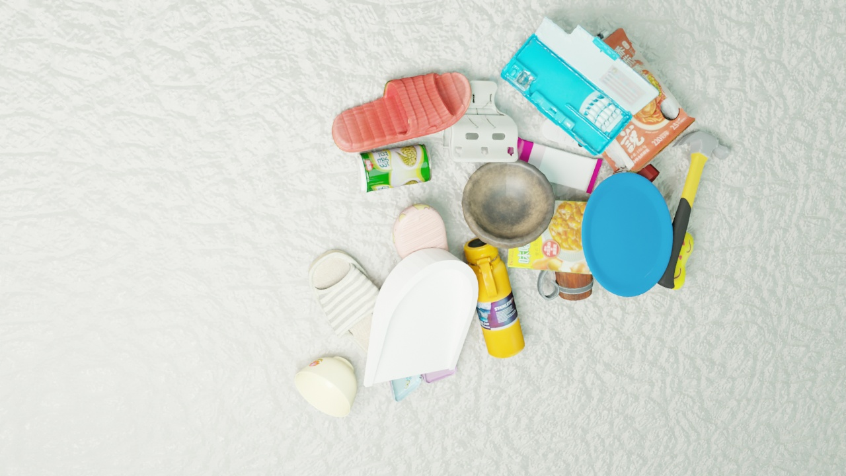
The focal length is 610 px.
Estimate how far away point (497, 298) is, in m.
1.111
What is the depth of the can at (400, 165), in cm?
103.9
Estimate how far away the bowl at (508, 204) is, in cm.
108.2
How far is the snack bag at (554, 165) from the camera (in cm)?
114.3
